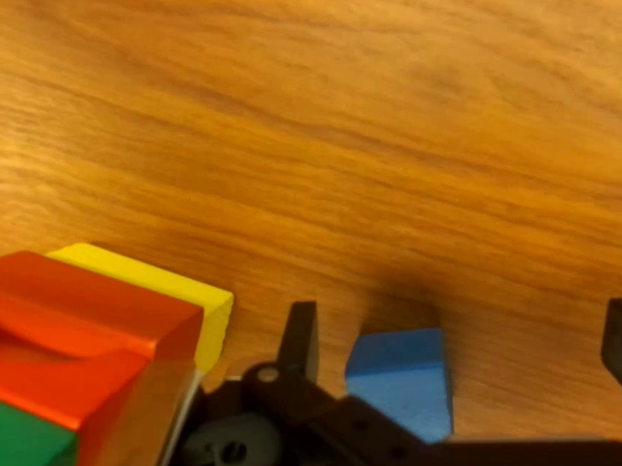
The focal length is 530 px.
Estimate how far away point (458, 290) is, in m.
0.18
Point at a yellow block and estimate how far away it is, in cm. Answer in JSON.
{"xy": [108, 262], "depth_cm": 18.6}
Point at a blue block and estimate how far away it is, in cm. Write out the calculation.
Location: (398, 367)
Edge pixels: (349, 393), (448, 383)
Apparent size = √((448 - 349)² + (393 - 383)²) = 100 px
Actual size ≈ 3.0 cm
Distance = focal length × actual size / apparent size = 530 × 3.0 / 100 = 15.9 cm
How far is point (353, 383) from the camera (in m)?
0.16
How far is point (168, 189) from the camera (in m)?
0.19
